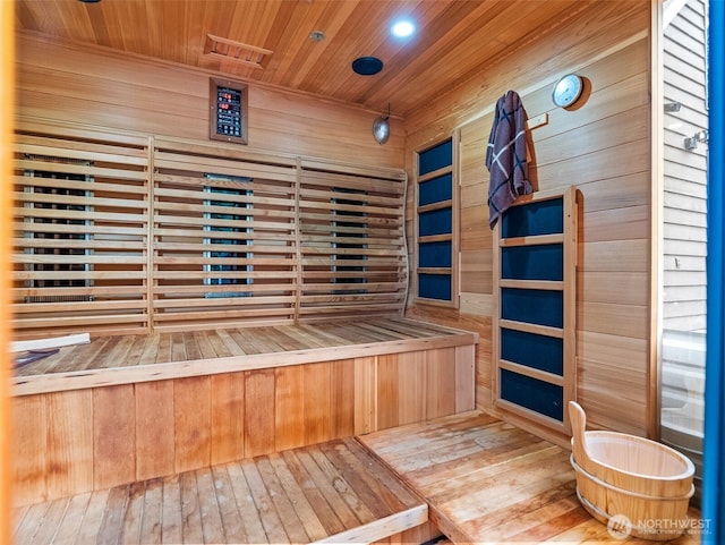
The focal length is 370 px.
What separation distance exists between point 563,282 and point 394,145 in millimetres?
1787

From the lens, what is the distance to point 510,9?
1.74m

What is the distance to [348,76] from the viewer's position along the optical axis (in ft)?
7.86

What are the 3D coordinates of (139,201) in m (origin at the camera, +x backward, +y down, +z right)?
(-2.18, -0.42, -1.30)

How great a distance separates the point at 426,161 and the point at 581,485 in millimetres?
2188

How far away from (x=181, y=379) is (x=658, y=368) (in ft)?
6.27

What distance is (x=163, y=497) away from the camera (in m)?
1.41

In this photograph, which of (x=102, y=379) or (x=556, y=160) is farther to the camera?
(x=556, y=160)

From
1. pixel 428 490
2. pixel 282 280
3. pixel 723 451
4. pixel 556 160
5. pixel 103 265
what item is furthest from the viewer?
pixel 282 280

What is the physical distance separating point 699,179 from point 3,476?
209cm

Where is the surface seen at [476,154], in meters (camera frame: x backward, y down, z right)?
(-2.27, -0.72, 0.69)

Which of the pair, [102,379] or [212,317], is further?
[212,317]

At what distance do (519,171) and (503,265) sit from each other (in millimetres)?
504

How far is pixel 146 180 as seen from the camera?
7.16 ft

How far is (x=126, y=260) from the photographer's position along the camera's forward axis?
2.12 m

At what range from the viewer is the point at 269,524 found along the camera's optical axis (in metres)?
1.28

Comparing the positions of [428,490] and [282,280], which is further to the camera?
[282,280]

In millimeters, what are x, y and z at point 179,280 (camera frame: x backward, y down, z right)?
(-2326, 49, -1140)

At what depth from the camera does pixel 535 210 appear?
74.3 inches

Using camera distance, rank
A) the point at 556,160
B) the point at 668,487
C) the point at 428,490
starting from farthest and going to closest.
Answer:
the point at 556,160, the point at 428,490, the point at 668,487

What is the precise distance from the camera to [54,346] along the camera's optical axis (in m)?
1.80

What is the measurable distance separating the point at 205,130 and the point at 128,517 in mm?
2070

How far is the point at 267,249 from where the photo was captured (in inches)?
97.7
